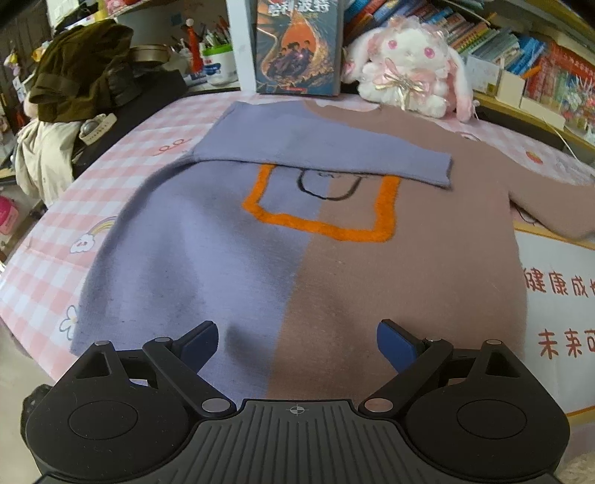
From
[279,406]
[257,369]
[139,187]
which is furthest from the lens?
[139,187]

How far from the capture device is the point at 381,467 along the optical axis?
40mm

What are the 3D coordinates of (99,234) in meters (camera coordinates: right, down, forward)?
(-0.219, -0.024, 0.249)

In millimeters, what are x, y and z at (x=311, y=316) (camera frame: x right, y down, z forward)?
(8, 36, 167)

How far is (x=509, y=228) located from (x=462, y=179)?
0.079 m

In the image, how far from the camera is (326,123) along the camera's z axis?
34.4cm

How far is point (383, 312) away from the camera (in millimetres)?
170

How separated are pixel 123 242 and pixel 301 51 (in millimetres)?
421

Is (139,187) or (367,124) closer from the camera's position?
(139,187)

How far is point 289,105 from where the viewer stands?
0.382m

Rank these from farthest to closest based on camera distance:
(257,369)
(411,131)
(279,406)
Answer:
(411,131), (257,369), (279,406)

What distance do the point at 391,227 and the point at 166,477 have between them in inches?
8.58

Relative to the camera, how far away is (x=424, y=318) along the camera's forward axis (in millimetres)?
165

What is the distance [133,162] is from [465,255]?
17.05 inches

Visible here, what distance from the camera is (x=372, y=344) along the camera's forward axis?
0.157 metres

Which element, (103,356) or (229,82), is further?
(229,82)

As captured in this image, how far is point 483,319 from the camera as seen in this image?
161mm

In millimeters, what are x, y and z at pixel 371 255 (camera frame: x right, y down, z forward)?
(54, -1, 201)

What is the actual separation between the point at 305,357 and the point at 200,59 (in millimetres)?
655

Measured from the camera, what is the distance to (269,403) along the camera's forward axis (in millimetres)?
61

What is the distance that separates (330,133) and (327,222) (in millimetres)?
163

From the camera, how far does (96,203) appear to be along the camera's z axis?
0.288 meters

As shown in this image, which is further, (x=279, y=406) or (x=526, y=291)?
(x=526, y=291)
